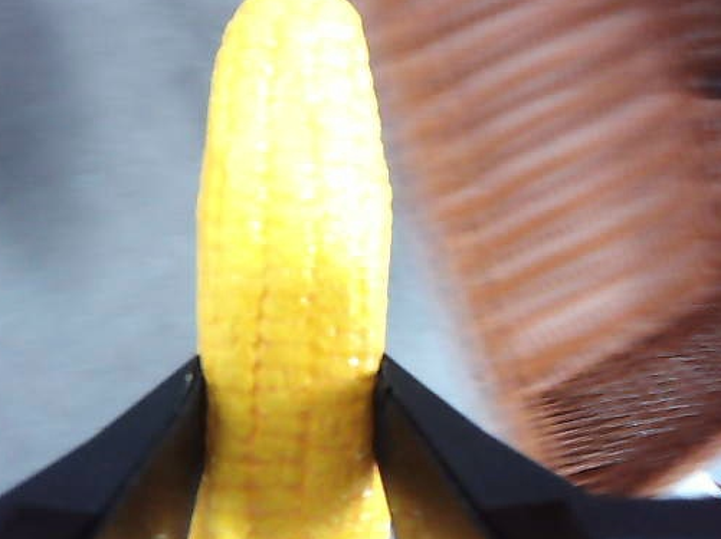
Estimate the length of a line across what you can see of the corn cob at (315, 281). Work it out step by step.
Real size ≈ 3.9 cm
Edge pixels: (198, 276), (388, 285)
Size in pixels = sqrt((388 - 198)^2 + (285 - 276)^2) = 190 px
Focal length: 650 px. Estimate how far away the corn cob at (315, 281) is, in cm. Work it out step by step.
Distance from the camera = focal length * real size / size in pixels = 650 * 3.9 / 190 = 13.3 cm
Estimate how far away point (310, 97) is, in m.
0.132
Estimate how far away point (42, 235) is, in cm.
34.8
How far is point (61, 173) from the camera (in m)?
0.358
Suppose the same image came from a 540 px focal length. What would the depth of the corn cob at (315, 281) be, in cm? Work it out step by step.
Distance from the camera = focal length * real size / size in pixels = 540 * 3.9 / 190 = 11.1 cm
